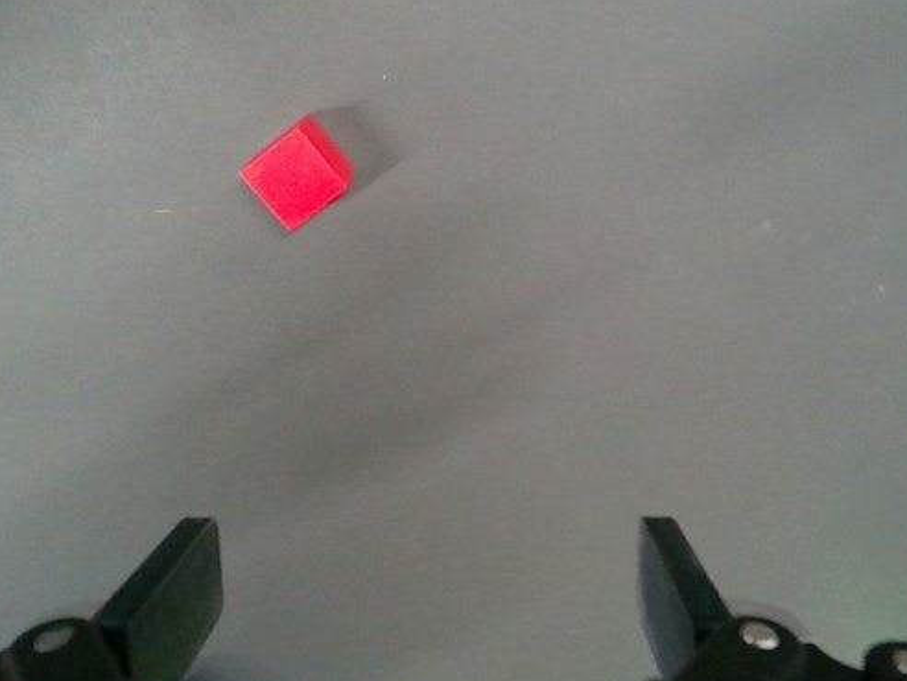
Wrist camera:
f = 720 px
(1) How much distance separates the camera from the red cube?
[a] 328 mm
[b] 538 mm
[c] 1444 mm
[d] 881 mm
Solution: a
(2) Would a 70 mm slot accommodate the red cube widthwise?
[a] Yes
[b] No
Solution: a
